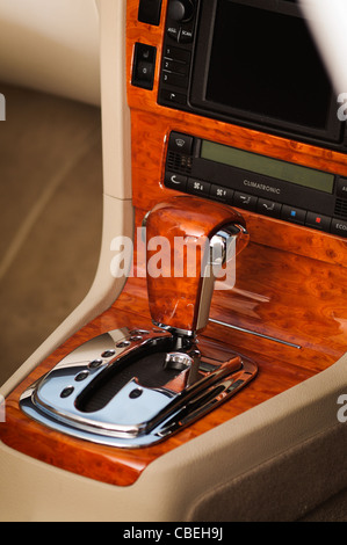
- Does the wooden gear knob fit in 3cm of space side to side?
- no
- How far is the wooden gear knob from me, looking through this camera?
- 95.3cm or so.
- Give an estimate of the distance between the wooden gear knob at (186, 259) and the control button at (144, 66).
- 19.4cm
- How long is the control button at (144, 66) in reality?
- Looks like 3.7cm.
